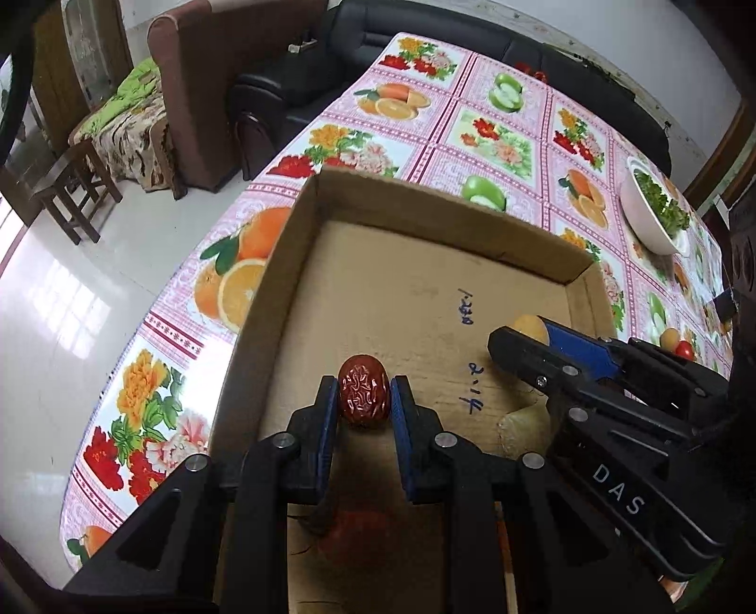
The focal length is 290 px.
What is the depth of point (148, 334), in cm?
13.8
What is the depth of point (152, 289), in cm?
96.8
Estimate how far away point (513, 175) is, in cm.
23.2
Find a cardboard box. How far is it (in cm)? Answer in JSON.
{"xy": [373, 265], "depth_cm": 16.8}
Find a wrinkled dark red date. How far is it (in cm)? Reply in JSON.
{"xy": [363, 380], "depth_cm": 11.4}
